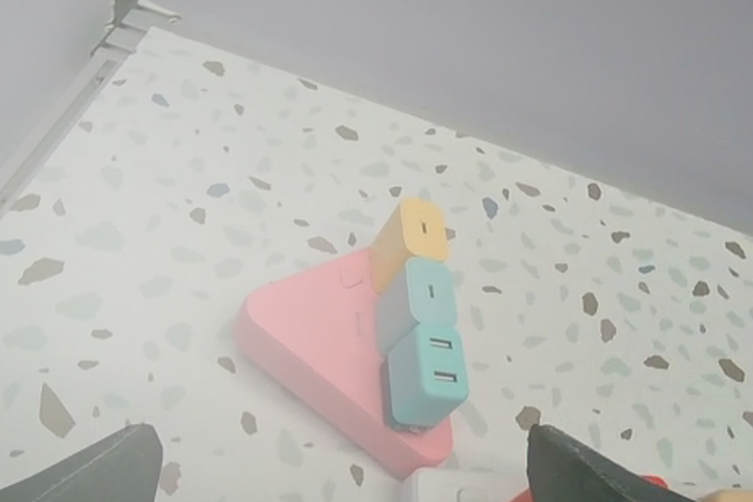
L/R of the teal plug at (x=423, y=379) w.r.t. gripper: Right.
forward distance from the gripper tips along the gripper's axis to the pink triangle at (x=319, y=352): 13.2 cm.
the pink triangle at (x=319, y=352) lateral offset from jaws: 2.0 cm left.
